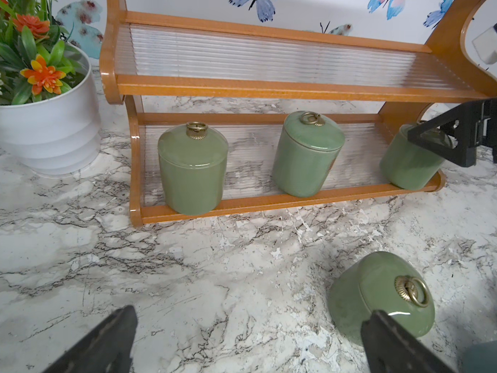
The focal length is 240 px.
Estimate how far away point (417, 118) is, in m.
0.419
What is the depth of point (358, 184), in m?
0.414
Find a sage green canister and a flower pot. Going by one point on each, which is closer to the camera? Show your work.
Sage green canister: at (381, 282), depth ≈ 22.6 cm
Flower pot: at (46, 131), depth ≈ 25.5 cm
Depths: 22.6 < 25.5
Closer to the camera: sage green canister
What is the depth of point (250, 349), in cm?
24.7
